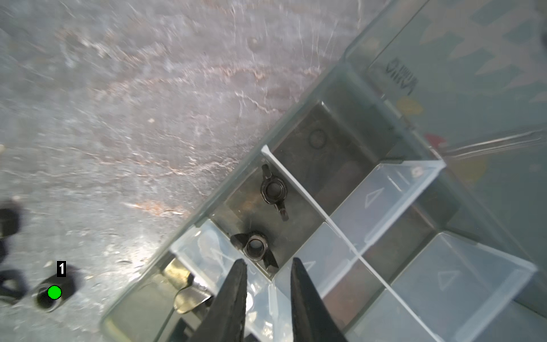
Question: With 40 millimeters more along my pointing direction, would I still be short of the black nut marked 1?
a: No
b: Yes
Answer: a

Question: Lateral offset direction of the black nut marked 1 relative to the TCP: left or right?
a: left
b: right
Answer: a

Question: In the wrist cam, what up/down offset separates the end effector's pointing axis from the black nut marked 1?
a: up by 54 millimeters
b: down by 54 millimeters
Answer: b

